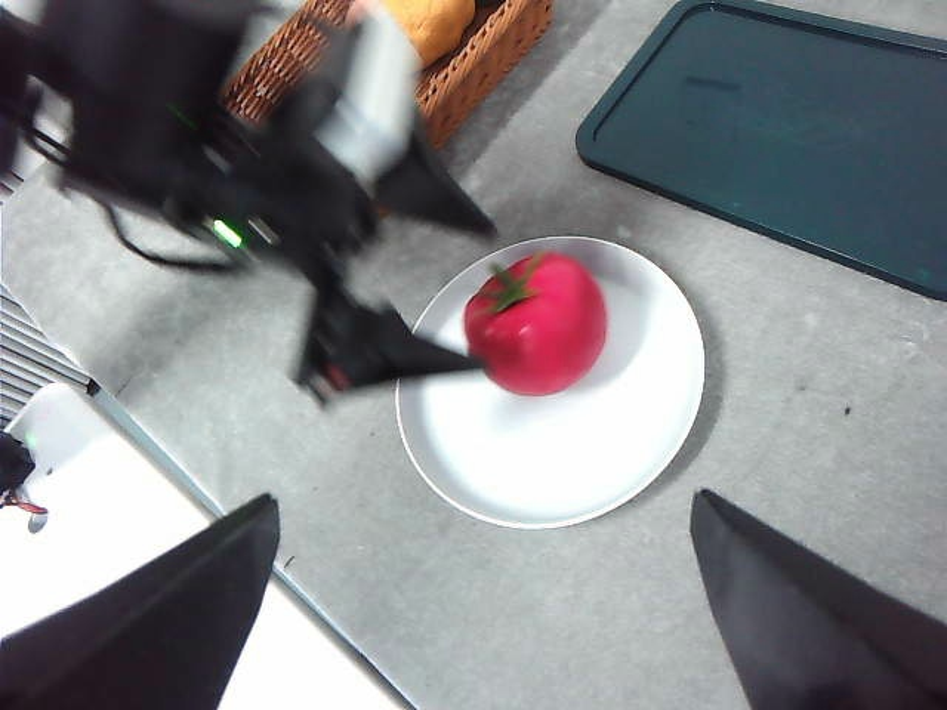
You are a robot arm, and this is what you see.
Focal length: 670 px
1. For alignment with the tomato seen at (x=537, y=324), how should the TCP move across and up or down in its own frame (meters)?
The gripper should go 0.026 m to the right and 0.036 m down.
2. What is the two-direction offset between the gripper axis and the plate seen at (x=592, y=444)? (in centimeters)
In the gripper's own frame, pointing the fingers straight at the plate seen at (x=592, y=444) calls for a shift of 6.0 cm to the right and 11.2 cm down.
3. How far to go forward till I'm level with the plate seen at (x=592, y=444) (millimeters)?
Something like 228 mm.
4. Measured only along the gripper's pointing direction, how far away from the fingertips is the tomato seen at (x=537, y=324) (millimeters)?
Around 215 mm forward.
